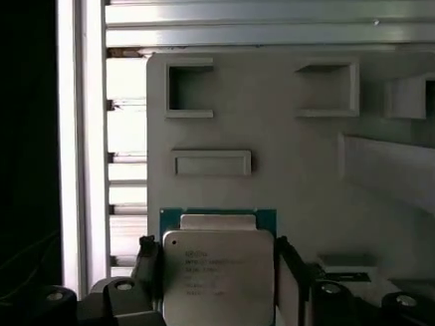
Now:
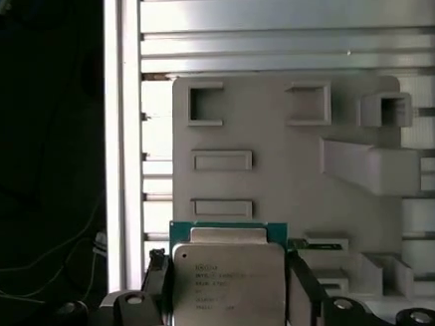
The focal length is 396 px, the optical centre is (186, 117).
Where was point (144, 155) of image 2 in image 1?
[111, 155]
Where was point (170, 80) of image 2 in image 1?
[144, 57]
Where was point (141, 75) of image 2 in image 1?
[106, 50]
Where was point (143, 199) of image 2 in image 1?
[110, 213]
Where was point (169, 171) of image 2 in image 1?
[143, 177]
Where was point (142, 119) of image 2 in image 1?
[108, 108]
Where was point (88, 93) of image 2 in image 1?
hidden
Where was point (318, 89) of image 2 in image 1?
[339, 69]
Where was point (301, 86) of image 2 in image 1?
[318, 64]
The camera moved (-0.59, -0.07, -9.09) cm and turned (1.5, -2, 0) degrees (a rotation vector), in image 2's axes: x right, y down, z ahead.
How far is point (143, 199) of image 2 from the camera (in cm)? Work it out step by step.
In image 1: (110, 213)
Lens distortion: small
Corrected for the turn = (110, 213) rotated by (-1.5, 2, 0) degrees = (124, 223)
Shift in y = 223 - 199 = 24 px
Pixels from centre = 223 - 117 = 106 px
Depth = (focal length · move down - pixels from centre · move ahead) / shift = (396 · (-0.07) - 106 · (-9.09)) / 24 = (-27.72 - (-963.54)) / 24 = 935.82 / 24 = 39.0 cm
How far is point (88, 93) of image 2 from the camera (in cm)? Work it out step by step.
In image 1: hidden, so can't triangulate
Depth ≈ 121.6 cm
